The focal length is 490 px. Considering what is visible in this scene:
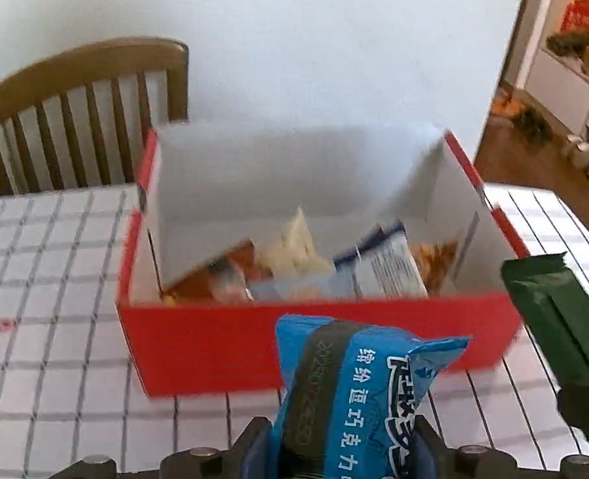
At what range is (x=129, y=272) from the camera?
0.291 metres

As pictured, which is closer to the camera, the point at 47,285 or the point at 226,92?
the point at 47,285

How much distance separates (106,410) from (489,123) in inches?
104.40

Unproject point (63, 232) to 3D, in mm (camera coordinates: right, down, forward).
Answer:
(-242, -14, 471)

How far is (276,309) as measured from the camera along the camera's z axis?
0.897 feet

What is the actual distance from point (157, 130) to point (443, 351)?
0.352 m

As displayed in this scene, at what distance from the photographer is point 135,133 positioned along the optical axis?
100.7 cm

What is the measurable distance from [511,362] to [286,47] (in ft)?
3.045

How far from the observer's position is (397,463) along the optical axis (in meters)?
0.116

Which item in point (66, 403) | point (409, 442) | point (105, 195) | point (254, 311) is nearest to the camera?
point (409, 442)

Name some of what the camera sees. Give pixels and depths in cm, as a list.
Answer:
- blue snack packet (353, 432): 12.2 cm
- red box (239, 347): 30.0 cm

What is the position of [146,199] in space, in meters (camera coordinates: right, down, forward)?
(-0.110, -0.032, 0.350)

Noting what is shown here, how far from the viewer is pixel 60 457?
0.293m

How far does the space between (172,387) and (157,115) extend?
2.645ft

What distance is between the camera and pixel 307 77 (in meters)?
1.152

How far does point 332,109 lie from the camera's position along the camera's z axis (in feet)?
4.004

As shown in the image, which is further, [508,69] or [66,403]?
[508,69]

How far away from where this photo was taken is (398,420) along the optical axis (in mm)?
121
